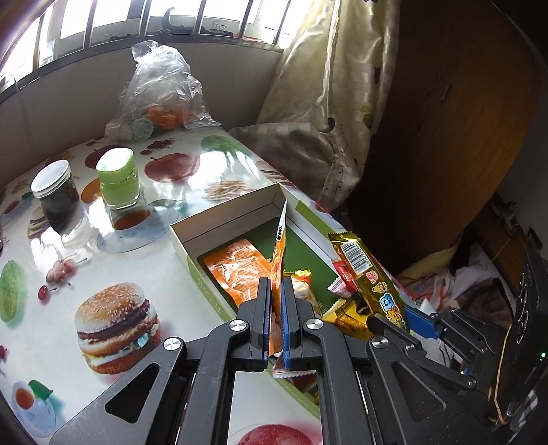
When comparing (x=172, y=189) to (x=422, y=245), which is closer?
(x=172, y=189)

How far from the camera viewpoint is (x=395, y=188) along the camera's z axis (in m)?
0.79

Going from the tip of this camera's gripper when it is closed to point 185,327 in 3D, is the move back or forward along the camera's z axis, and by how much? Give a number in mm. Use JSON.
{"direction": "forward", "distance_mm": 30}

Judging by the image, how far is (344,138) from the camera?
1.729 feet

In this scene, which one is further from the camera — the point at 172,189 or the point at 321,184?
the point at 321,184

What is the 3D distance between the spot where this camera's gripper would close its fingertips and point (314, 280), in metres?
0.11

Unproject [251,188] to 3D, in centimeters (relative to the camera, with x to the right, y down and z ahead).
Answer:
(-3.0, -6.1, 30.1)

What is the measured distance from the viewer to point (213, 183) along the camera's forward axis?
29.2 cm

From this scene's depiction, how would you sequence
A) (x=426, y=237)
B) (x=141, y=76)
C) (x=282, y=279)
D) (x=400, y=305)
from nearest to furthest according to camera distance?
1. (x=282, y=279)
2. (x=400, y=305)
3. (x=141, y=76)
4. (x=426, y=237)

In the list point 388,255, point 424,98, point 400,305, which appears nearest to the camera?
point 400,305

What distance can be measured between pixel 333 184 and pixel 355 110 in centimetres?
23.5

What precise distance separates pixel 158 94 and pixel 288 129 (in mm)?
369

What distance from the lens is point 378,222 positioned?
905mm

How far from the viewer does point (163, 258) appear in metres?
0.20

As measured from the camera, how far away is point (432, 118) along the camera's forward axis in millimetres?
540

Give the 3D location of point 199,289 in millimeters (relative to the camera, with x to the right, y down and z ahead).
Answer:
(-69, 57, 187)

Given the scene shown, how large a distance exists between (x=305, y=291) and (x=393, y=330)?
0.288 feet

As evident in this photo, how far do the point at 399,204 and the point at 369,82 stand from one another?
55.2 centimetres

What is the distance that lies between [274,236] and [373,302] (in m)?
0.14

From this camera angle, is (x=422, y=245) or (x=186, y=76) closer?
(x=186, y=76)

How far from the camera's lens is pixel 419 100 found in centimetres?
53.1

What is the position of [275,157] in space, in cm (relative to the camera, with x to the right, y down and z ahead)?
(0.9, -20.7, 57.5)

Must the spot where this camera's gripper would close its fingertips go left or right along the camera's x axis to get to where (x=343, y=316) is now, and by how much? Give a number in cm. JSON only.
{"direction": "right", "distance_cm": 6.4}

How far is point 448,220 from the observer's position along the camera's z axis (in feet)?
2.12

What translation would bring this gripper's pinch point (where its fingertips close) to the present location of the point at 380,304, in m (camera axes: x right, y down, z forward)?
(0.088, 0.026, 0.018)

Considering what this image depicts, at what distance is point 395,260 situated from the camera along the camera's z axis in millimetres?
891

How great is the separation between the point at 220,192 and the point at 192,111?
187 mm
